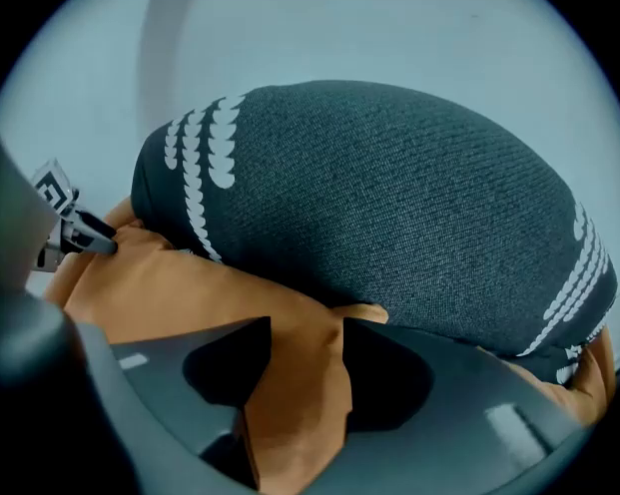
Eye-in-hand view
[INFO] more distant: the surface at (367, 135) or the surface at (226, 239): surface at (226, 239)
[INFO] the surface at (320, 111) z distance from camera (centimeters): 9.3
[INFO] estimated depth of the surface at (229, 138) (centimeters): 12.4
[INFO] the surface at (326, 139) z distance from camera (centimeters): 10.1
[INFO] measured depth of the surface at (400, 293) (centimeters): 13.0
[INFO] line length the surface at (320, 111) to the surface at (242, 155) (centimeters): 8.4
